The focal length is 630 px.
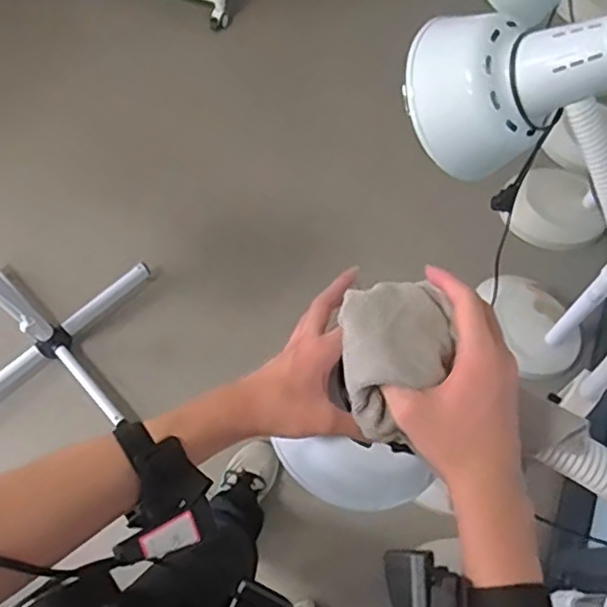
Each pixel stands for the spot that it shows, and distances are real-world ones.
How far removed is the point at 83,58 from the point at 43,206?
0.519 m

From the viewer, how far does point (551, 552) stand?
136.3 cm

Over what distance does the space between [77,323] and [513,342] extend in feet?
3.528

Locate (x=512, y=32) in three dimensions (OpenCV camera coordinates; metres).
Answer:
(0.215, -0.279, 0.653)

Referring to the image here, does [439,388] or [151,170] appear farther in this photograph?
[151,170]

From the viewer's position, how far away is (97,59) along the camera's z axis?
6.881 feet

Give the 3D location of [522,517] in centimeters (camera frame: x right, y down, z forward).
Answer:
(13.9, 13.6, 40.2)

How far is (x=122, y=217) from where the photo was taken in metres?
2.274

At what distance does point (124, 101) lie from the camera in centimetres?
215.6

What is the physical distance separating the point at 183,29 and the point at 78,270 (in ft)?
2.949

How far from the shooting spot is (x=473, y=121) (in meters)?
0.666

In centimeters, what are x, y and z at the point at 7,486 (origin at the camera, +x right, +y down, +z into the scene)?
(-18.1, 11.2, 38.8)

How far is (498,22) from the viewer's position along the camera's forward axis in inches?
25.77

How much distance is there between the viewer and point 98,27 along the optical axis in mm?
2057

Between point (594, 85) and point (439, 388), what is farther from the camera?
point (594, 85)

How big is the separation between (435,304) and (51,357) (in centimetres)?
130.5

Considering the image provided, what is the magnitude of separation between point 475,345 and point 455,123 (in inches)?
13.07

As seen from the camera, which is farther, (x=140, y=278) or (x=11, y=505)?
(x=140, y=278)

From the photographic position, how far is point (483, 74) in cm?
64.9

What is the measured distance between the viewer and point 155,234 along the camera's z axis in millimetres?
2292

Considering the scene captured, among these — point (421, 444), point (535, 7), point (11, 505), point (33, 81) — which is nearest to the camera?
point (11, 505)

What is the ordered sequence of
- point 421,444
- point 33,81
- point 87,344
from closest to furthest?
point 421,444 < point 87,344 < point 33,81

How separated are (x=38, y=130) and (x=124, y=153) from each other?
0.288m
